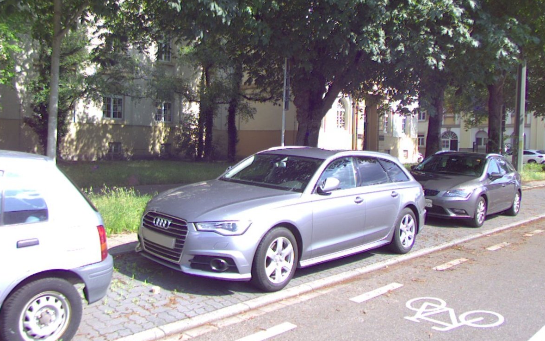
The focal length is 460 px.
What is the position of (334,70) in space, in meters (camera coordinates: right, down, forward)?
(1.44, -2.30, 11.18)

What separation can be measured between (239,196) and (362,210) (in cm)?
181

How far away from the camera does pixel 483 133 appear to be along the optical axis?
2216 inches

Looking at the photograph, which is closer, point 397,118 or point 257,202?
point 257,202

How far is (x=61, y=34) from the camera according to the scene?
23.3 ft

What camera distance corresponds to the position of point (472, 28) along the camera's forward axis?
8.56 m

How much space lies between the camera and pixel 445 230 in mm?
9123

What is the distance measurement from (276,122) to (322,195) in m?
27.3

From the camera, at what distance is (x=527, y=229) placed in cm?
1005

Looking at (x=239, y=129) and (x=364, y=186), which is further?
(x=239, y=129)

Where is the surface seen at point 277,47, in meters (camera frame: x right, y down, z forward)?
(0.10, -2.55, 9.95)

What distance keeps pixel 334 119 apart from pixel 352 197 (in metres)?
28.9

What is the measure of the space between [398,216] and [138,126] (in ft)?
81.5

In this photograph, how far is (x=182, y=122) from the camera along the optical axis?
95.5 ft

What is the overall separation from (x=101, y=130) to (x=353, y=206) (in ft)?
79.6

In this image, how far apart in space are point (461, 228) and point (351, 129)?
1074 inches

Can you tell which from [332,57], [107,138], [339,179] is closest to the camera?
[339,179]

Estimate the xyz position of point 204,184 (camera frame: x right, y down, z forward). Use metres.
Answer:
(-0.86, 0.16, 5.70)

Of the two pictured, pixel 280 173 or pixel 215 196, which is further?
pixel 280 173

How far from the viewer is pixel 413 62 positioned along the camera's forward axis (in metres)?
8.66

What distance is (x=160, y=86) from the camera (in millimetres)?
25582

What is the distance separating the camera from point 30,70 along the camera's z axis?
23.6m

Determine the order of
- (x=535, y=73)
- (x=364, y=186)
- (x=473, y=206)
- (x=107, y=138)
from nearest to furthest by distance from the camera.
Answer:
(x=364, y=186) < (x=473, y=206) < (x=107, y=138) < (x=535, y=73)
